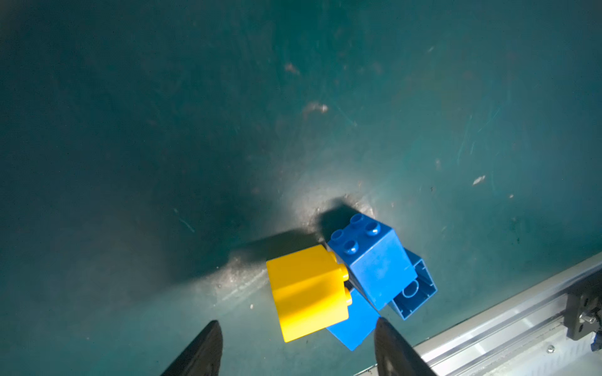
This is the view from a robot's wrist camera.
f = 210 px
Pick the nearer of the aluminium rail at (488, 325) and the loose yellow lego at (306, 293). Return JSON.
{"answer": "loose yellow lego"}

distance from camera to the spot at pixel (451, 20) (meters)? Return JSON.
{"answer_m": 0.129}

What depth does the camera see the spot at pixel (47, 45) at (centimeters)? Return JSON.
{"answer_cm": 8.8}

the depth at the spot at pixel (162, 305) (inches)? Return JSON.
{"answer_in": 4.9}

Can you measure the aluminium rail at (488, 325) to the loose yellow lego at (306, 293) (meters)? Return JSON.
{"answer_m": 0.223}

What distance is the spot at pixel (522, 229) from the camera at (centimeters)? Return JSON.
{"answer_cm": 19.0}

